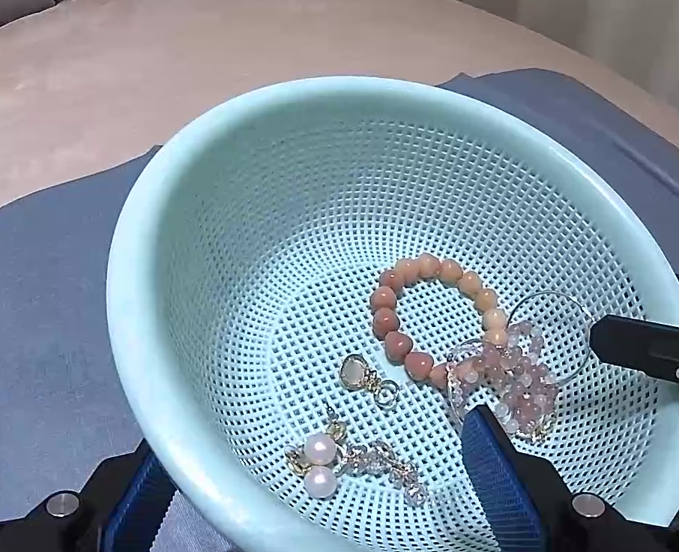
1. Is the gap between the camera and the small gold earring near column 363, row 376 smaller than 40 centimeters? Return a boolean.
True
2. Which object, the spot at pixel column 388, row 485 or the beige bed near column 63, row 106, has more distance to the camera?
The beige bed near column 63, row 106
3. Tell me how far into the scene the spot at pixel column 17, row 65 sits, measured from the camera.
54.2 centimeters
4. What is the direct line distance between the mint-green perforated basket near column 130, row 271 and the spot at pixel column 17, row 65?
69.6 centimeters
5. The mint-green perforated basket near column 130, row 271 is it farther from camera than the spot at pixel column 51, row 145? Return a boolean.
False
